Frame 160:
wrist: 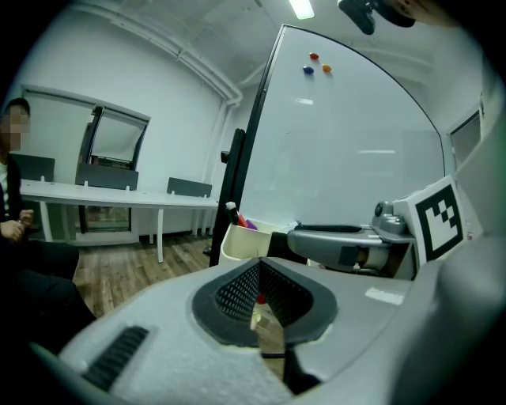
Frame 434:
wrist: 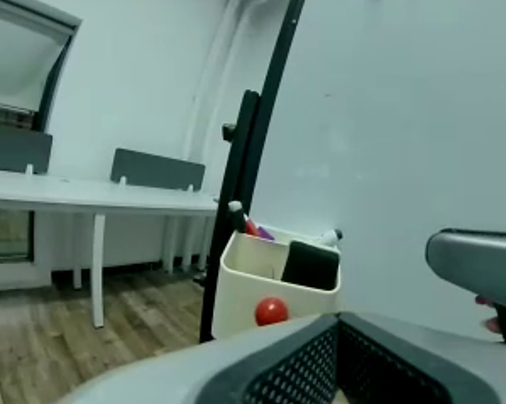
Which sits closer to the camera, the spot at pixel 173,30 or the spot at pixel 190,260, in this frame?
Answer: The spot at pixel 173,30
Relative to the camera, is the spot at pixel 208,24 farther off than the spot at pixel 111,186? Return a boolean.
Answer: True
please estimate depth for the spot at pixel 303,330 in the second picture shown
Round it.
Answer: Roughly 0.09m
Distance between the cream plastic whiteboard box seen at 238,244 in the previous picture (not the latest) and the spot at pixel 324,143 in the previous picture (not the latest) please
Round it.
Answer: Roughly 0.26m
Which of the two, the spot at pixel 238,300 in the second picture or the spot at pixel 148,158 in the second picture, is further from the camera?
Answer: The spot at pixel 148,158 in the second picture
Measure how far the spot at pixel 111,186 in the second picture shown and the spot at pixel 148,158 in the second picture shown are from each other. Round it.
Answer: Roughly 0.40m
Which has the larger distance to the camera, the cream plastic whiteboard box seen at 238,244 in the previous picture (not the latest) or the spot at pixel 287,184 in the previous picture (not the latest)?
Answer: The spot at pixel 287,184 in the previous picture (not the latest)
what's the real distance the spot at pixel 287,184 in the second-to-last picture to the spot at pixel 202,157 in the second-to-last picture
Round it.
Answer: Roughly 2.20m
